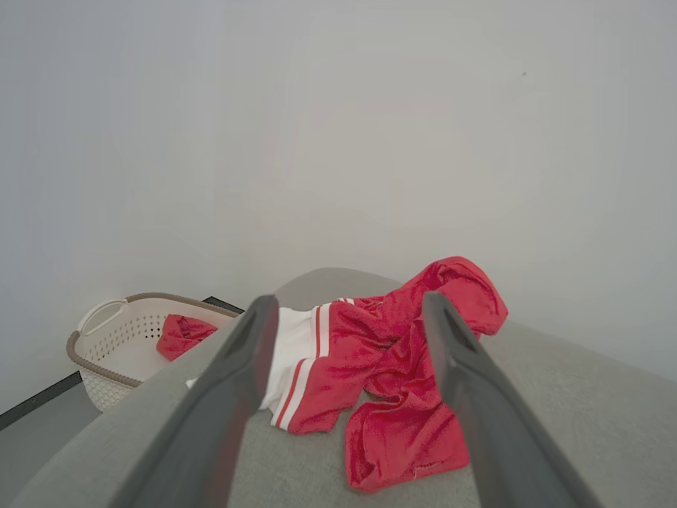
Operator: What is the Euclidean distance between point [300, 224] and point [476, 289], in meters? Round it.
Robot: around 0.54 m
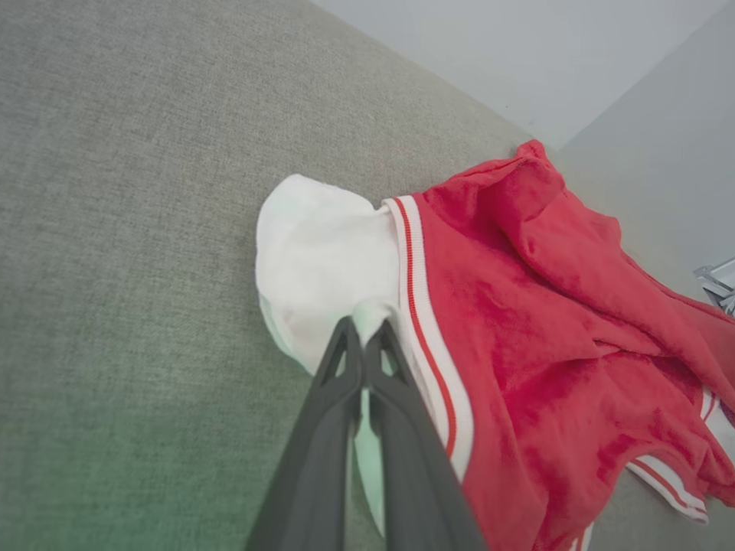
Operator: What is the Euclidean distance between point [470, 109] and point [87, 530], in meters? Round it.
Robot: around 0.34 m
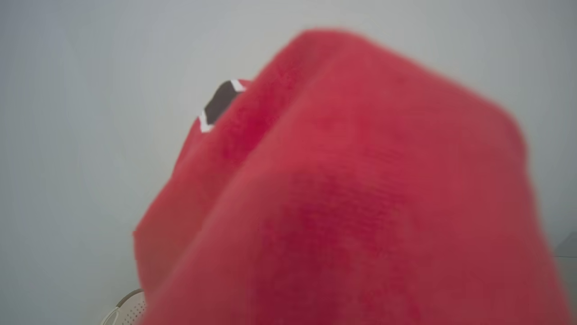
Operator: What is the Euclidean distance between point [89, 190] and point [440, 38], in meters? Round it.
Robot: around 0.86 m
